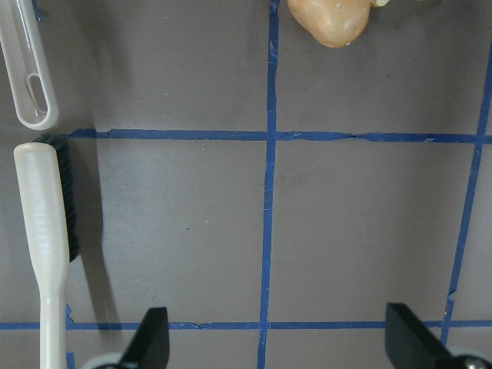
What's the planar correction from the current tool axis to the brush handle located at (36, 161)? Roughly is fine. Approximately 0.22 m left and 0.06 m up.
